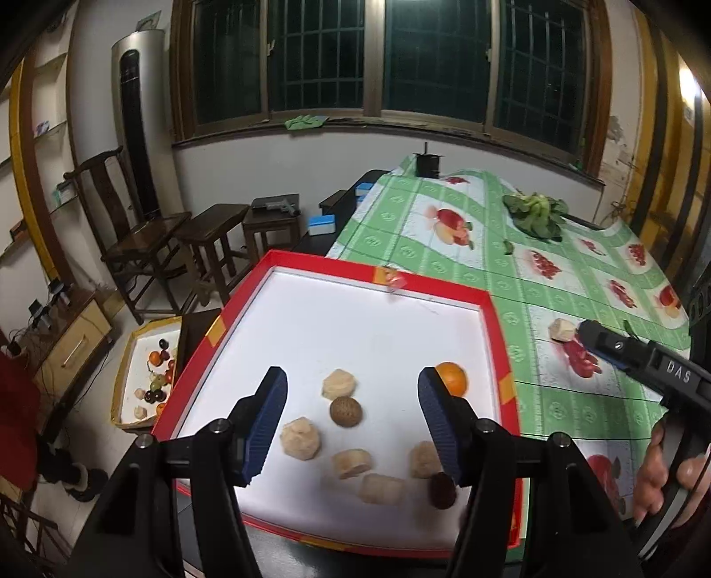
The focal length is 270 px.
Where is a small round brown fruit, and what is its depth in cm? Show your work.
Location: (346, 412)
Edge pixels: (329, 412), (362, 412)
Apparent size = 362 − 329 = 33 px
Physical size ≈ 2.3 cm
Distance from the camera = focal length × physical size ÷ apparent size = 270 × 2.3 ÷ 33 = 18.8 cm
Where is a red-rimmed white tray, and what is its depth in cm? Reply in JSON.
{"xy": [309, 315], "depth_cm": 27.2}
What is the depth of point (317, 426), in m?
0.187
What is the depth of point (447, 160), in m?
1.194
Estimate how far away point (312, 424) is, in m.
0.172
